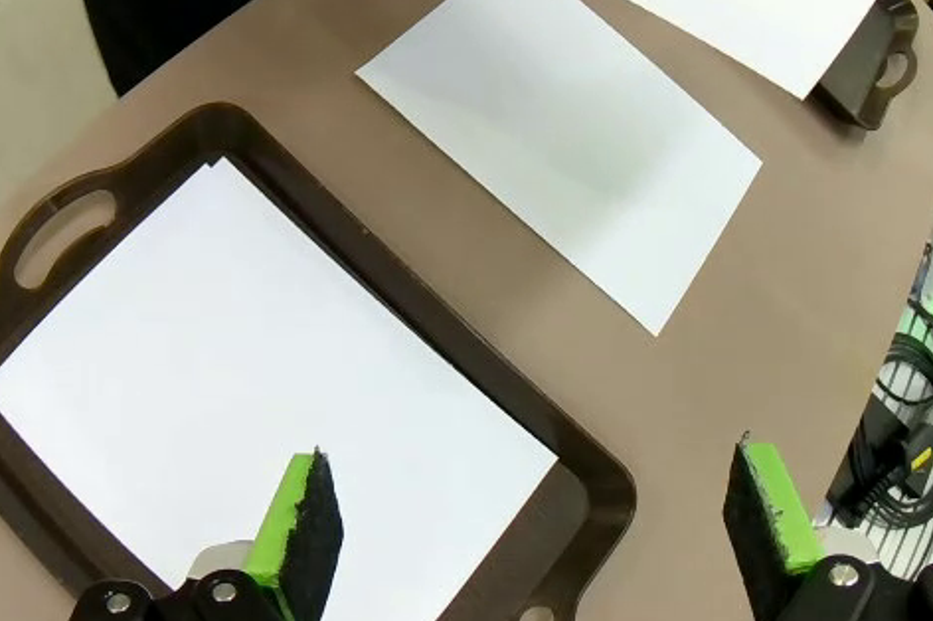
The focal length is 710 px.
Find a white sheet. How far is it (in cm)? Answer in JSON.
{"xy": [220, 351], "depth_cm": 40.2}
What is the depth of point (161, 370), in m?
0.385
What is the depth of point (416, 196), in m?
0.488
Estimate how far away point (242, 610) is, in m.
0.086
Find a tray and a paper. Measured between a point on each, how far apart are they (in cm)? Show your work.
Tray: at (562, 534), depth ≈ 43.5 cm
Paper: at (512, 78), depth ≈ 55.1 cm
Difference in the image plane ≈ 32.0 cm
Depth difference = 55.1 − 43.5 = 11.6 cm
Straight-line distance = √(difference in the image plane² + depth difference²) = √(32.0² + 11.6²) = 34.0 cm
